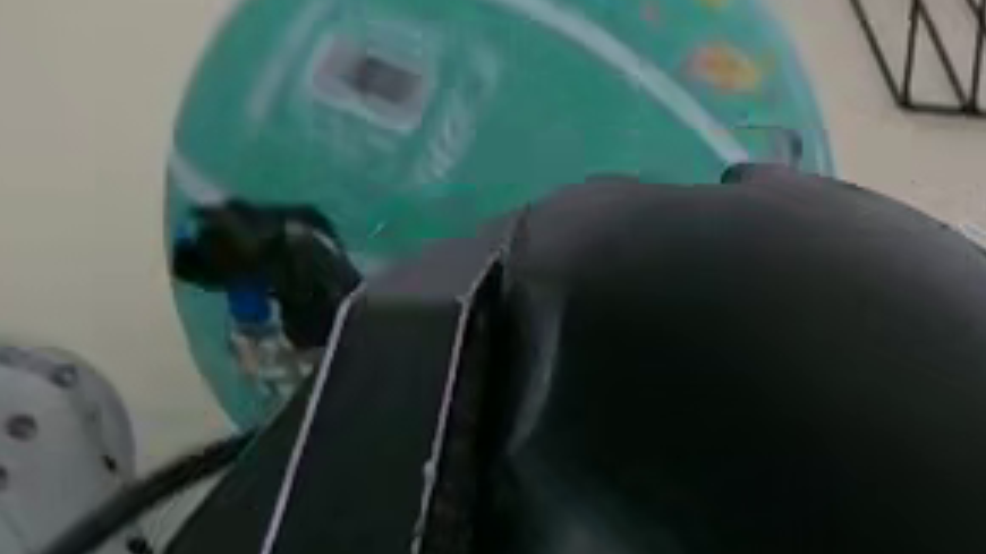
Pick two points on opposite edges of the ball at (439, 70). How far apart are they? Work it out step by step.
Physical span: about 14.4 cm
Endpoints: (174, 129), (759, 1)
Span in the image = sqrt((759 - 174)^2 + (129 - 1)^2) = 599 px
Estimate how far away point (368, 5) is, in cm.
29.5
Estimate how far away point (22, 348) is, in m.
0.29
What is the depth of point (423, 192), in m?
0.28
